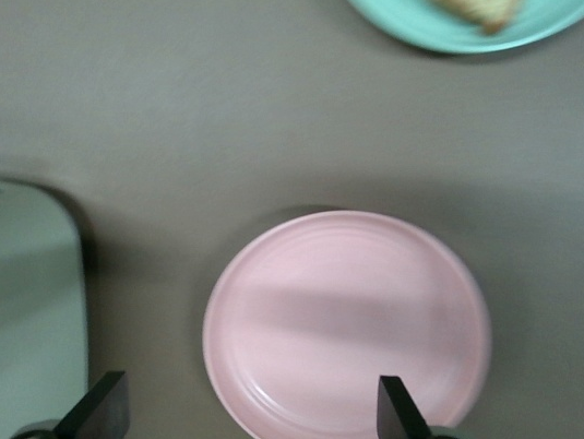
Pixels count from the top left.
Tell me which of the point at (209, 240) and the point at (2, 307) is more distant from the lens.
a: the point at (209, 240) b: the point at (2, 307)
a
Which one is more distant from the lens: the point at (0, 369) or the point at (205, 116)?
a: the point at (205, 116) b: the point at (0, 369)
a
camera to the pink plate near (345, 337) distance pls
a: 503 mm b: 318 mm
b
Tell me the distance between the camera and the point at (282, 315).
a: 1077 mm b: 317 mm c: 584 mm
b
